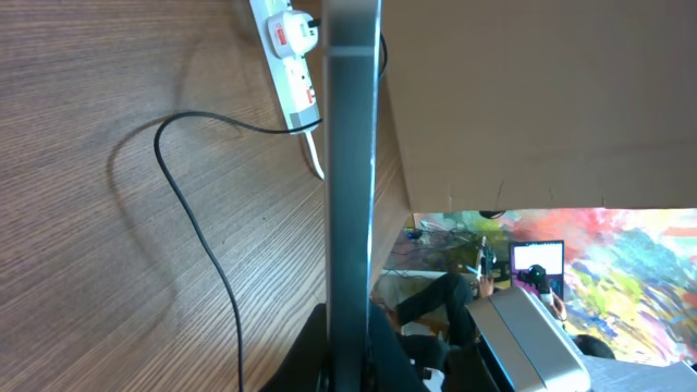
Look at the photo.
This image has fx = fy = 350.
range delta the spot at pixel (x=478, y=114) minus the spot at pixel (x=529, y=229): -152.9 cm
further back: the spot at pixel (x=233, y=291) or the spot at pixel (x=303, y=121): The spot at pixel (x=303, y=121)
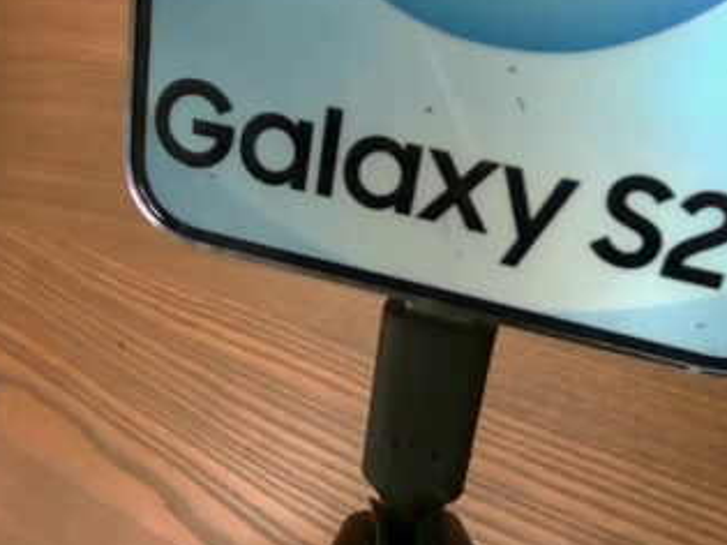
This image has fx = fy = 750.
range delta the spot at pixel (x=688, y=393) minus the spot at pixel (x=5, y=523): -27.3 cm
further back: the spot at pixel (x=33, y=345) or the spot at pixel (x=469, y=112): The spot at pixel (x=33, y=345)
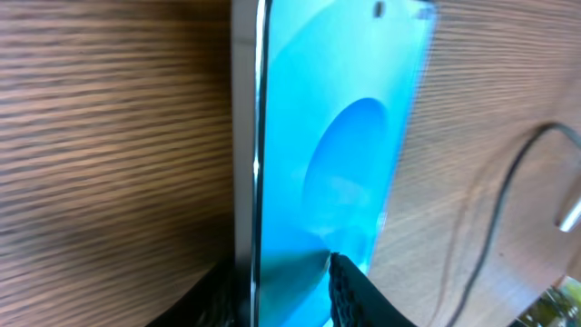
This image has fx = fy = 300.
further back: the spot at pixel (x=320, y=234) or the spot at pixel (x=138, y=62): The spot at pixel (x=320, y=234)
